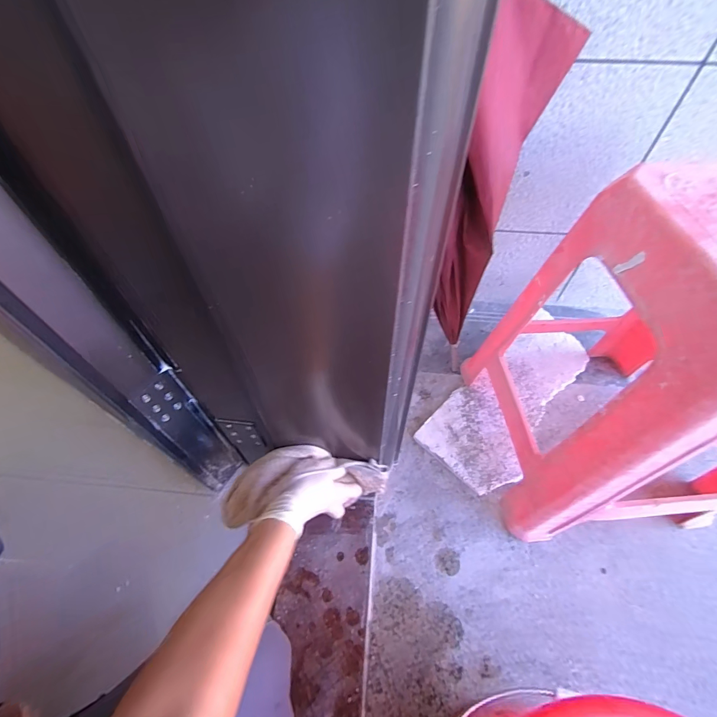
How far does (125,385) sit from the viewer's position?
39.7 centimetres

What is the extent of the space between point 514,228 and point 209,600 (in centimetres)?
82.6

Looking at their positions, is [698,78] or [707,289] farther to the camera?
[698,78]

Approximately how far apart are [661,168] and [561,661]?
684mm

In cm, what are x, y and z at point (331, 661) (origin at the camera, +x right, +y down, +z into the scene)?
(-3.9, 43.5, 51.9)

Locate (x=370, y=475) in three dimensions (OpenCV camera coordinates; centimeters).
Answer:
(1.7, 15.9, 49.3)

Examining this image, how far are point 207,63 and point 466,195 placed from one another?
1.205 feet

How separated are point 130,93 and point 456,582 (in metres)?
0.769

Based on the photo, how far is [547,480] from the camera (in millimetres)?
544

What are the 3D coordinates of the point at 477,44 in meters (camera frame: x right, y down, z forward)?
(0.063, -0.166, 0.192)

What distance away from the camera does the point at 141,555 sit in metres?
0.618

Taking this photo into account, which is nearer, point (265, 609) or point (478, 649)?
point (265, 609)

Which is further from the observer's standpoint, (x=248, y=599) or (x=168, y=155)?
(x=168, y=155)

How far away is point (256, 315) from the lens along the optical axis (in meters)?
0.576

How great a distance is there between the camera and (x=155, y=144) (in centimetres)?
38.2

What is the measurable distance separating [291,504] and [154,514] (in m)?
0.413

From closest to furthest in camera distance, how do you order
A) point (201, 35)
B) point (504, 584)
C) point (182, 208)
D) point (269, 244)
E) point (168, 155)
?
1. point (201, 35)
2. point (168, 155)
3. point (182, 208)
4. point (269, 244)
5. point (504, 584)

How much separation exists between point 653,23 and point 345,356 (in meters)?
0.646

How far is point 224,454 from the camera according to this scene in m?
0.638

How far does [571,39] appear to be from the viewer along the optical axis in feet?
1.606

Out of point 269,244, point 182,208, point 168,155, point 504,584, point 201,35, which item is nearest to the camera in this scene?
point 201,35

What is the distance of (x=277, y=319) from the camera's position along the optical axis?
0.587 m

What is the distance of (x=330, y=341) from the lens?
0.613 meters
